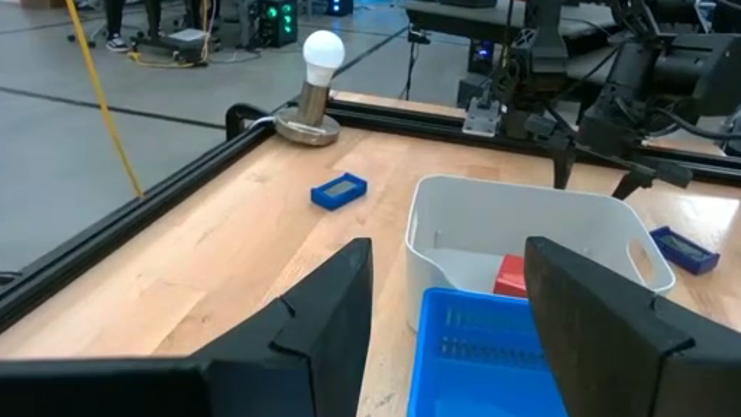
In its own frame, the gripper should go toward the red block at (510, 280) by eight centimetres right and seventeen centimetres down.
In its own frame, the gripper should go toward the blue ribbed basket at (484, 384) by five centimetres right and twenty centimetres down.
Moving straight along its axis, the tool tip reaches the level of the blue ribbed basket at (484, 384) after sixteen centimetres.
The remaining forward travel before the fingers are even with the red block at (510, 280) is twenty-five centimetres.
